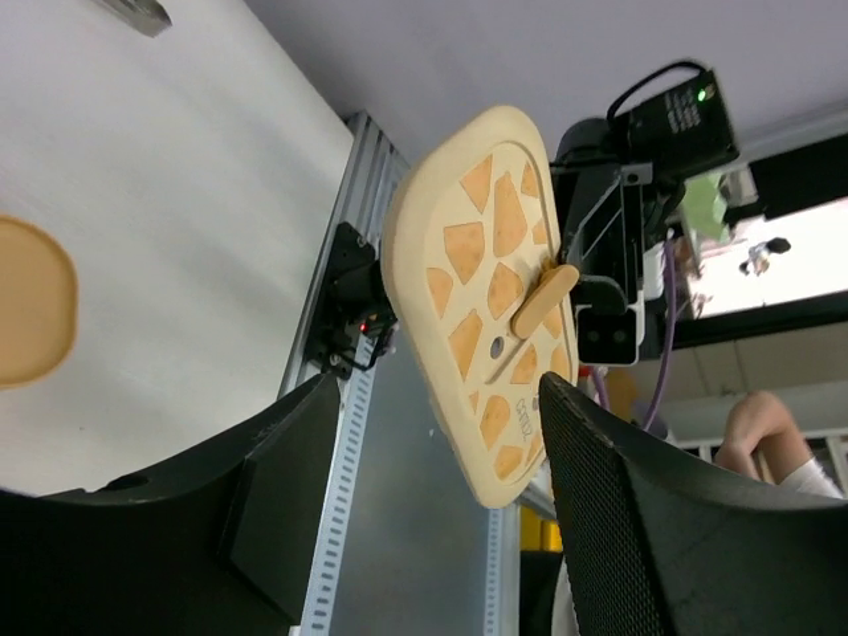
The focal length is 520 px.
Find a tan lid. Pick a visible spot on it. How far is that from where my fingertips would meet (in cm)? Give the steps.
Where the fingertips would meet: at (434, 385), depth ≈ 14.9 cm
Tan lid: at (36, 270), depth ≈ 31.0 cm
Forward = object depth − fingertip depth = 31.0 − 14.9 = 16.1 cm
Right of the fingertips ≈ -24.0 cm
Down from the fingertips ≈ -4.8 cm
Distance = √(forward² + right² + down²) = √(16.1² + (-24.0)² + (-4.8)²) = 29.3 cm
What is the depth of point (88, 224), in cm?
39.0
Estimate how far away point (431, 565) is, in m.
0.686
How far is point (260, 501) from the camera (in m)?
0.087
